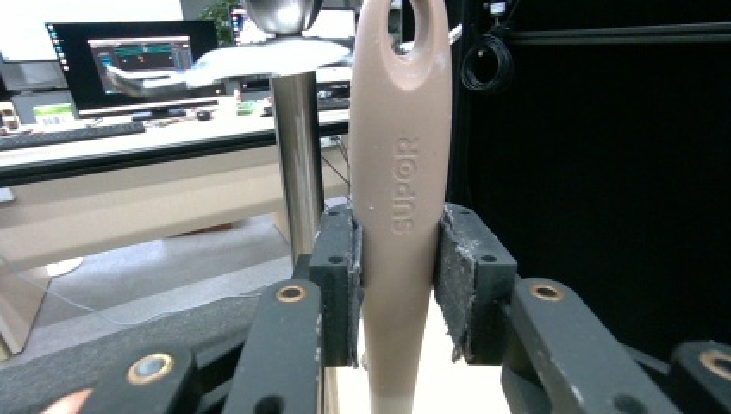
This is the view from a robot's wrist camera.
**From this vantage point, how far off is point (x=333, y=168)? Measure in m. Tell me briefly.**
In this image, the depth of point (x=333, y=168) is roughly 1.746 m.

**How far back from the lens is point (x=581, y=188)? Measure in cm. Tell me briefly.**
The z-distance from the camera to point (x=581, y=188) is 115.4 cm.

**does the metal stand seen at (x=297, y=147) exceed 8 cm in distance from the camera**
Yes.

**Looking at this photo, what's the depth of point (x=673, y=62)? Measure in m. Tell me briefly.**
The camera sees point (x=673, y=62) at a depth of 0.868 m.

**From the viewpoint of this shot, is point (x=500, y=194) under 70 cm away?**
No.

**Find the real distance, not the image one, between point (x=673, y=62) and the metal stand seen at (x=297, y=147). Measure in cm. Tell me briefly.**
Measured point to point, point (x=673, y=62) and the metal stand seen at (x=297, y=147) are 107.5 cm apart.

